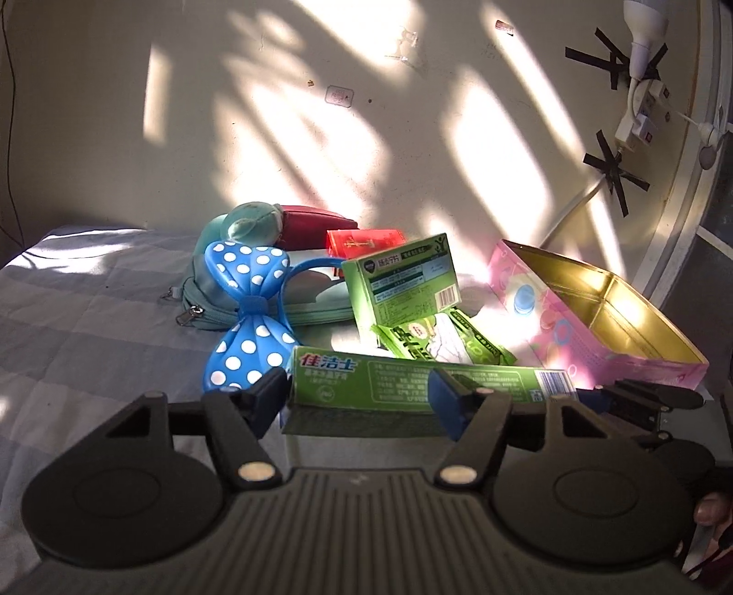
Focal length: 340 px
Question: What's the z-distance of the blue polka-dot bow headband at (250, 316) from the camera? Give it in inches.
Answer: It's about 10.2 in away.

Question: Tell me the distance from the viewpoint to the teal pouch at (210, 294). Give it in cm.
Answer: 27.9 cm, roughly.

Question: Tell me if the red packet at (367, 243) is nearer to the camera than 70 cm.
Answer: Yes

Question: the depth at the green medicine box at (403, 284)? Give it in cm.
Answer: The camera is 30.2 cm from the green medicine box at (403, 284).

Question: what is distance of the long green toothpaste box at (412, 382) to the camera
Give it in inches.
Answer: It's about 5.8 in away.

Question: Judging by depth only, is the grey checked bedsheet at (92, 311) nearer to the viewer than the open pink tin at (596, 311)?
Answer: Yes

